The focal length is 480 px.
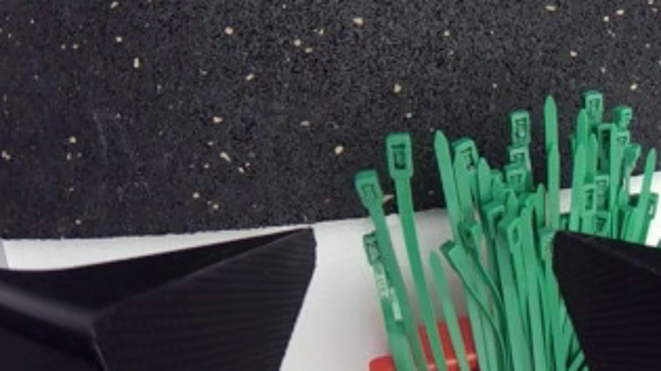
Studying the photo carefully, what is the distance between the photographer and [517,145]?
0.604ft

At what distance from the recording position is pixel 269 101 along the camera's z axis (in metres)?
0.261

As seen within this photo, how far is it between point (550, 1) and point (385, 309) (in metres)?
0.201

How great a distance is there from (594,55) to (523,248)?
150 millimetres

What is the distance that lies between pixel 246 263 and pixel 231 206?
189mm

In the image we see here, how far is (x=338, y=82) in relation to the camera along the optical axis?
0.847 feet

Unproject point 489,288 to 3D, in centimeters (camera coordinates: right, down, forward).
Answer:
(6.6, 4.6, 19.4)

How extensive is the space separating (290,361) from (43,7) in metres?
0.276

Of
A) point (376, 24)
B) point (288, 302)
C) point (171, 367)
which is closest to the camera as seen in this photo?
point (171, 367)

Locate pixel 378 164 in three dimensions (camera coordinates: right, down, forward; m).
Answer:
(0.027, -0.012, 0.264)

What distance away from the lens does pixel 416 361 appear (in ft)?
0.732

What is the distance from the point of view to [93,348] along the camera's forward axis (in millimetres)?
50

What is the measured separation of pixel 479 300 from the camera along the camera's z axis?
0.644 feet

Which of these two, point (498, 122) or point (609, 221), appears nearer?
point (609, 221)

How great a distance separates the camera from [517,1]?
24.8 centimetres

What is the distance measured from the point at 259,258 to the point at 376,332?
221 mm

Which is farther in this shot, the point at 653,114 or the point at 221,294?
the point at 653,114

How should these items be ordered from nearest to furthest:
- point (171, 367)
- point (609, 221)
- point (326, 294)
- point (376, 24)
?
point (171, 367) < point (609, 221) < point (376, 24) < point (326, 294)

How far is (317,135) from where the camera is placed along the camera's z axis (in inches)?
10.34

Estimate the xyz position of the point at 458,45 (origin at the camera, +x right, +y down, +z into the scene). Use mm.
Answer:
(71, -79, 253)

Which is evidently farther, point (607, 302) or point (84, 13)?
point (84, 13)

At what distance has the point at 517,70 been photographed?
254 millimetres

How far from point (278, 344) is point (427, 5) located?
8.37 inches
